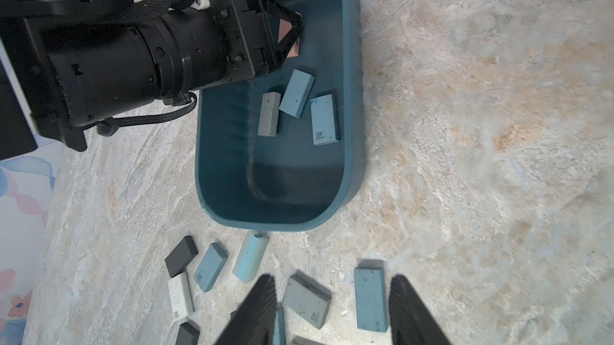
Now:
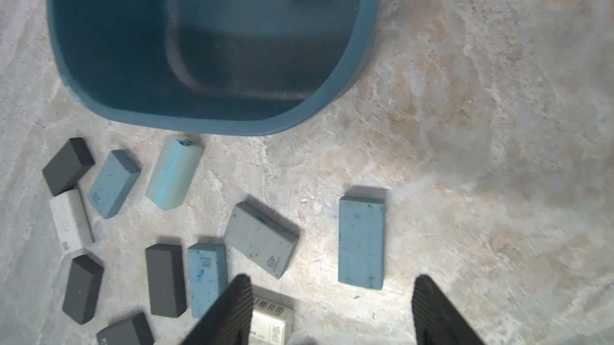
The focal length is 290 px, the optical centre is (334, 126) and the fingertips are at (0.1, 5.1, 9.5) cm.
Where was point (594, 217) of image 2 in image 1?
[510, 272]
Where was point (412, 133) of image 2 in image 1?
[394, 222]
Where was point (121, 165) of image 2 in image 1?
[217, 253]
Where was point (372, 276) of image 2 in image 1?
[378, 322]
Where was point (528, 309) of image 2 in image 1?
[483, 342]
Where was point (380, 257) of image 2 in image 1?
[382, 307]
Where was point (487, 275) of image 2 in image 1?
[453, 318]
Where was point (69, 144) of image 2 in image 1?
[184, 240]
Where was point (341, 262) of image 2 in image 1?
[358, 313]
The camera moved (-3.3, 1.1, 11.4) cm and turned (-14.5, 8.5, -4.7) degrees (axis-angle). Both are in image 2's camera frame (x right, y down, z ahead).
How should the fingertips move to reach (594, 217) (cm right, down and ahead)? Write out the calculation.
In image 1: (510, 272)
Lens distortion: small
With the camera's turn undone = (510, 272) rotated by (14.5, -8.5, 4.7) degrees = (436, 192)
Disparity in x = 436 - 594 = -158 px
Pixels from centre = 436 - 334 = 102 px
Depth = (focal length * move right - pixels from centre * move ahead) / disparity = (290 * (-3.3) - 102 * 11.4) / (-158) = (-957 - 1162.8) / (-158) = -2119.8 / (-158) = 13.4 cm
Right of the camera: about 12.1 cm
Down from the camera: about 3.9 cm
Offset = (right, down, depth) - fingertips = (12.1, 3.9, 13.4) - (0.1, 5.1, 9.5) = (12.0, -1.2, 3.9) cm
Between the fingers? no
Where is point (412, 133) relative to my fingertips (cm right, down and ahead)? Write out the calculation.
In image 1: (394, 222)
Lens distortion: small
With the camera's turn undone = (394, 222) rotated by (14.5, -8.5, 4.7) degrees = (344, 147)
Disparity in x = 344 - 412 = -68 px
Pixels from centre = 344 - 334 = 10 px
Depth = (focal length * move right - pixels from centre * move ahead) / disparity = (290 * (-3.3) - 10 * 11.4) / (-68) = (-957 - 114) / (-68) = -1071 / (-68) = 15.8 cm
Right of the camera = (x - centre x) * depth / focal length = (412 - 334) * 15.8 / 290 = 4.2 cm
Down from the camera = (y - centre y) * depth / focal length = (133 - 126) * 15.8 / 290 = 0.4 cm
Offset = (right, down, depth) - fingertips = (4.2, 0.4, 15.8) - (0.1, 5.1, 9.5) = (4.1, -4.7, 6.3) cm
Between the fingers? no
